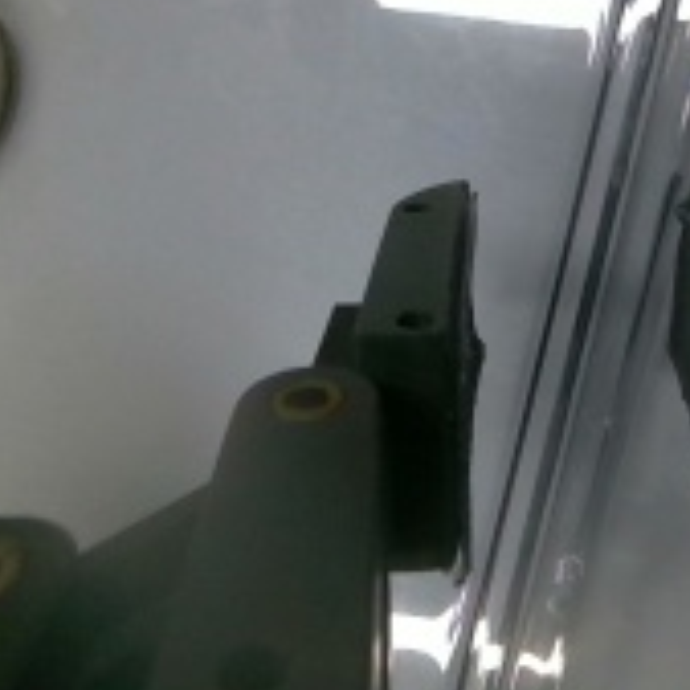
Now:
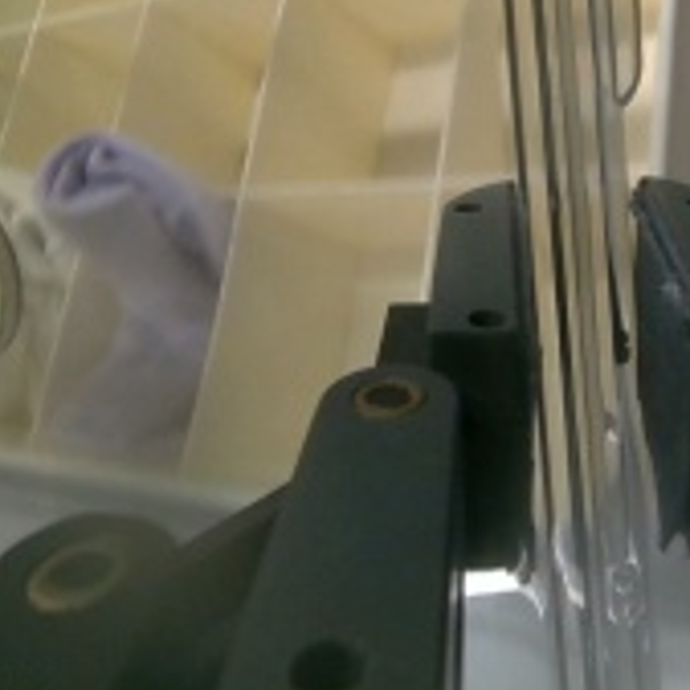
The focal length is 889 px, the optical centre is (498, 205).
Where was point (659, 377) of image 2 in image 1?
on the gripper
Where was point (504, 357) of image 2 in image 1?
on the gripper
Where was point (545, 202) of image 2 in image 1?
moved
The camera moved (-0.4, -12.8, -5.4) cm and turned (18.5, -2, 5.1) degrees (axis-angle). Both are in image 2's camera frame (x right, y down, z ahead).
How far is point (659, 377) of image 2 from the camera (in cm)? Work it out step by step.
Same point in image 1: it moves with the camera, so can't triangulate
Estimated depth ≈ 8.8 cm
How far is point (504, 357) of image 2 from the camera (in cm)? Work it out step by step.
Same point in image 1: it moves with the camera, so can't triangulate
Estimated depth ≈ 7.6 cm
